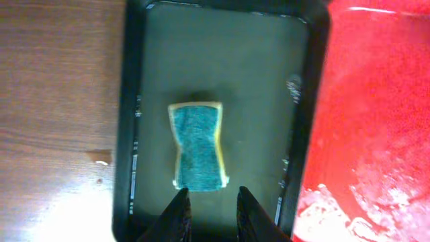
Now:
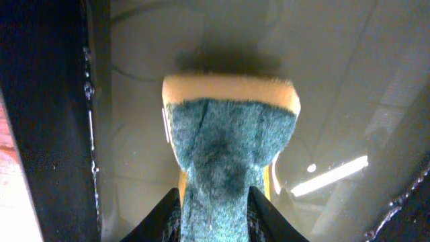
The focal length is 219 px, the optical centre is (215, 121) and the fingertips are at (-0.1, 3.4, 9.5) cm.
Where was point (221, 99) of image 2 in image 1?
[191, 105]
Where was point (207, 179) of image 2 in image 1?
[189, 142]
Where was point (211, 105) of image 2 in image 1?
[188, 108]
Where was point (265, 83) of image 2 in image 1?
[206, 101]
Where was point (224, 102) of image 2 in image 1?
[192, 106]
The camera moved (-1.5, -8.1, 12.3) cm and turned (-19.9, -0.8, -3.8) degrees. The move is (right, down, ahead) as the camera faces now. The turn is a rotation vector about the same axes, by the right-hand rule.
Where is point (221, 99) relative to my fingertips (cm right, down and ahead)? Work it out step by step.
Match in image 1: (191, 105)
Lens distortion: small
With the camera's turn undone = (191, 105) rotated by (19.9, 0.8, 3.8) degrees = (196, 22)
Disparity in y = 22 − 99 = -77 px
Pixels from centre = 22 − 121 = -99 px
Depth = (focal length × move down − pixels from centre × move ahead) / disparity = (219 × (-8.1) − (-99) × 12.3) / (-77) = (-1773.9 − (-1217.7)) / (-77) = -556.2 / (-77) = 7.2 cm
Right of the camera = (x − centre x) × depth / focal length = (221 − 215) × 7.2 / 219 = 0.2 cm
Down from the camera = (y − centre y) × depth / focal length = (99 − 121) × 7.2 / 219 = -0.7 cm
From the fingertips = (right, down, depth) − fingertips = (0.2, -0.7, 7.2) − (-0.1, 3.4, 9.5) = (0.3, -4.1, -2.3) cm
If I closed now, would that point be between the fingertips? no
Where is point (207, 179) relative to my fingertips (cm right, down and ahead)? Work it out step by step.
Match in image 1: (189, 142)
Lens distortion: small
With the camera's turn undone = (189, 142) rotated by (19.9, 0.8, 3.8) degrees = (193, 63)
Disparity in y = 63 − 179 = -116 px
Pixels from centre = 63 − 121 = -58 px
Depth = (focal length × move down − pixels from centre × move ahead) / disparity = (219 × (-8.1) − (-58) × 12.3) / (-116) = (-1773.9 − (-713.4)) / (-116) = -1060.5 / (-116) = 9.1 cm
Right of the camera = (x − centre x) × depth / focal length = (207 − 215) × 9.1 / 219 = -0.3 cm
Down from the camera = (y − centre y) × depth / focal length = (179 − 121) × 9.1 / 219 = 2.4 cm
From the fingertips = (right, down, depth) − fingertips = (-0.3, 2.4, 9.1) − (-0.1, 3.4, 9.5) = (-0.2, -1.0, -0.4) cm
If I closed now, would that point be between the fingertips? maybe
